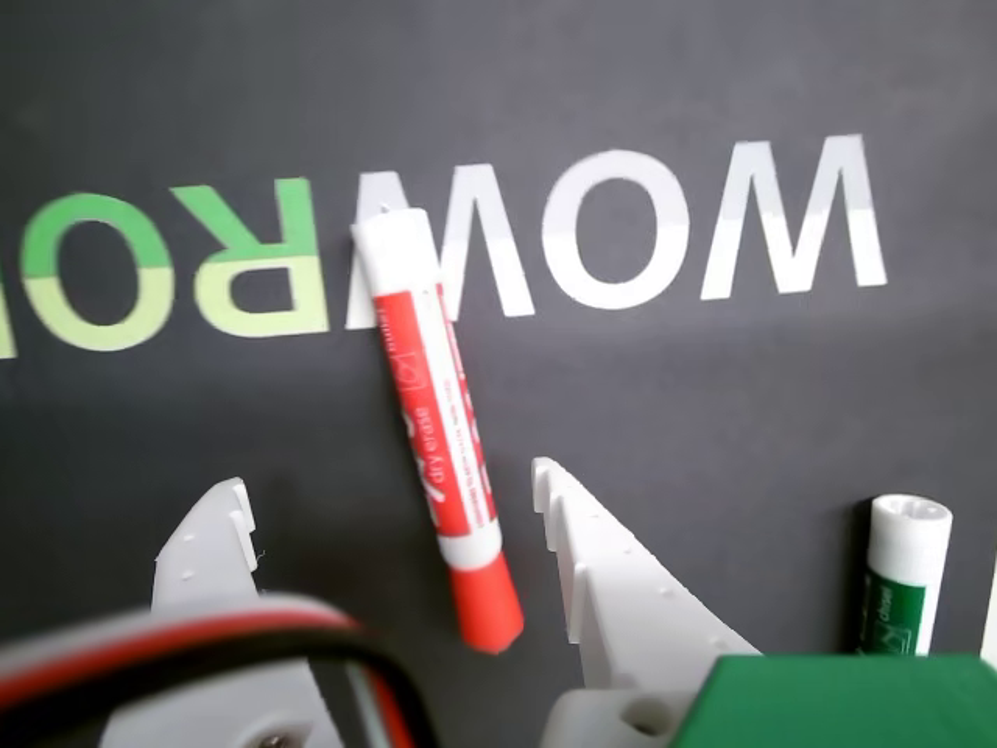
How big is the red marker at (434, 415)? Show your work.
Actual span ≈ 12.6 cm
Opposite edges: (386, 210), (491, 651)
Span in the image = √((491 − 386)² + (651 − 210)²) = 453 px
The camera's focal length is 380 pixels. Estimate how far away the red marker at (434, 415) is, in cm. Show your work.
Distance from the camera = focal length × actual span / span in the image = 380 × 12.6 / 453 = 10.6 cm
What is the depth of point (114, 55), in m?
0.099
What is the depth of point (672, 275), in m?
0.112
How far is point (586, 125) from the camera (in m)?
0.105
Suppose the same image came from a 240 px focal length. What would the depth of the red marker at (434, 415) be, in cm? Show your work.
Distance from the camera = focal length × actual span / span in the image = 240 × 12.6 / 453 = 6.7 cm
